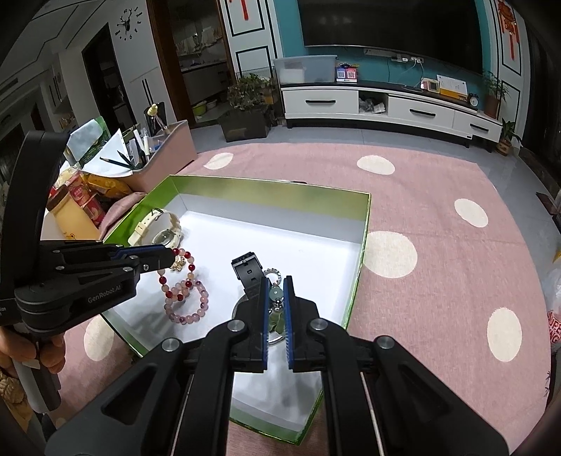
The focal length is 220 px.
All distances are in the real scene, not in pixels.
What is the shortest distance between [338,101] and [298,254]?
1.595 meters

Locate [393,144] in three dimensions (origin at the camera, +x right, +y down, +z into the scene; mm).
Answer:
(835, -603, 1316)

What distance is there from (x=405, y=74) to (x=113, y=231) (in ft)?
7.009

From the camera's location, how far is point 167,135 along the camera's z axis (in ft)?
1.355

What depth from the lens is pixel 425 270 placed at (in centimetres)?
19.8

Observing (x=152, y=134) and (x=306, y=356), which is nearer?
(x=306, y=356)

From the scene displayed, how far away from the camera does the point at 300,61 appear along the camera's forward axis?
1.262 m

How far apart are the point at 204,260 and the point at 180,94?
2718 mm

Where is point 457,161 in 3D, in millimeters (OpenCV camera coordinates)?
(389, -145, 330)

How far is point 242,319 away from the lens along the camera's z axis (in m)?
0.086

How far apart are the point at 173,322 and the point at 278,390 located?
0.132m

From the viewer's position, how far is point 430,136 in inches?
53.09

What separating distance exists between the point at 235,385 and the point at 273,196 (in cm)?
19.7

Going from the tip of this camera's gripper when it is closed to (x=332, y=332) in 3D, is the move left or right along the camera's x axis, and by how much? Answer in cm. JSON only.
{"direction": "right", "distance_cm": 1.9}

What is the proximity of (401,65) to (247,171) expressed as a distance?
1.877 m

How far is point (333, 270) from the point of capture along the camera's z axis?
0.221 meters

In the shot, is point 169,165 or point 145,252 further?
point 169,165

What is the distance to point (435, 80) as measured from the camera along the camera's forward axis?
1.149 m

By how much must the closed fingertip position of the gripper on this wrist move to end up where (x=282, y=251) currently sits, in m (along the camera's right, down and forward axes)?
(0.005, -0.010, 0.120)

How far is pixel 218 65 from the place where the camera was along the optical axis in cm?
280.2

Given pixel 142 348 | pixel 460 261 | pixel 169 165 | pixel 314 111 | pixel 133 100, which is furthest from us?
pixel 133 100

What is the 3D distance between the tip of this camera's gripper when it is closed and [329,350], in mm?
69

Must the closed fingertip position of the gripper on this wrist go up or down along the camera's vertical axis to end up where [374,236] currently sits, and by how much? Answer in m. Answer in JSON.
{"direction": "up", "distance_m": 0.026}

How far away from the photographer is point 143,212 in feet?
0.835

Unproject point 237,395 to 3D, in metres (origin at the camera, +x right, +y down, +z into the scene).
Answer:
(-0.035, 0.143, 0.142)

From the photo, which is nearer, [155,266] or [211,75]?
[155,266]

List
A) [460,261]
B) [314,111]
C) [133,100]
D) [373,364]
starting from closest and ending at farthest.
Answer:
[373,364]
[460,261]
[314,111]
[133,100]
